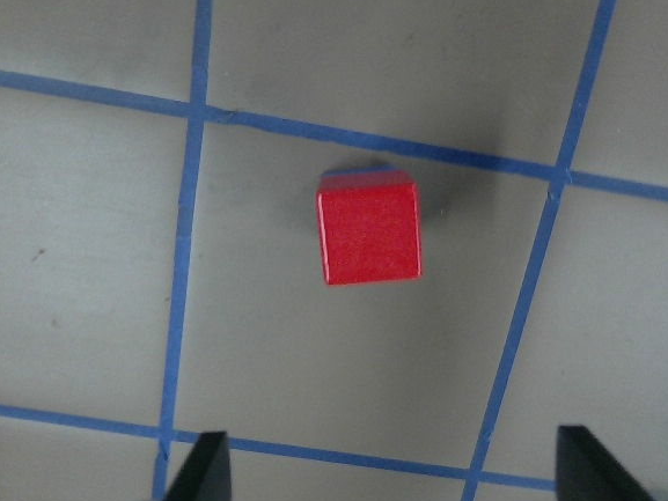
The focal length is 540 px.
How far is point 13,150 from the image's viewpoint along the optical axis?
0.345m

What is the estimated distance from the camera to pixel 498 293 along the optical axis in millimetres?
371

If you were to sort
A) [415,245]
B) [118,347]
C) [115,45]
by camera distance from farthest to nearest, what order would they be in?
[118,347]
[115,45]
[415,245]

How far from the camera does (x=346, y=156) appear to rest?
344 mm

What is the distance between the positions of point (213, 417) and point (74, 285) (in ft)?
0.445

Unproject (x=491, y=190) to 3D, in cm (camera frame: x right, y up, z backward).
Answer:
(10.3, 3.9, -35.0)

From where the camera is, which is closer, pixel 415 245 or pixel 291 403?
pixel 415 245

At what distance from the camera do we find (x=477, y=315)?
1.232ft

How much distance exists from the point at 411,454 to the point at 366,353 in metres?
0.092

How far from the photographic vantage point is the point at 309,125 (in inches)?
13.36

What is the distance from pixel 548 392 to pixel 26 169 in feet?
1.280

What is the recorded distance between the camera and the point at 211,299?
1.226 feet

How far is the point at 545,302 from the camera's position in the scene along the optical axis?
37.2 centimetres

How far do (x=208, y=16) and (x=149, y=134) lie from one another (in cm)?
8.1

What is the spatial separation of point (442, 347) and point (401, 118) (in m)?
0.163

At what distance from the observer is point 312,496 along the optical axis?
42.1 centimetres

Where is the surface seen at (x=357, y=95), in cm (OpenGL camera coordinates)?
(1.4, 9.6, -33.4)

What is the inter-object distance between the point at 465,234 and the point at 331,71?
13.7 centimetres

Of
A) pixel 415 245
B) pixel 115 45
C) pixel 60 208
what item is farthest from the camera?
pixel 60 208

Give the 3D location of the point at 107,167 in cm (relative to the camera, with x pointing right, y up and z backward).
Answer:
(-14.5, 5.3, -34.8)

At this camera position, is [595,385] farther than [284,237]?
Yes

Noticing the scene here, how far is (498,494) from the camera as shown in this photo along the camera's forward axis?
420 mm

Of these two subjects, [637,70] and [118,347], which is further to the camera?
[118,347]
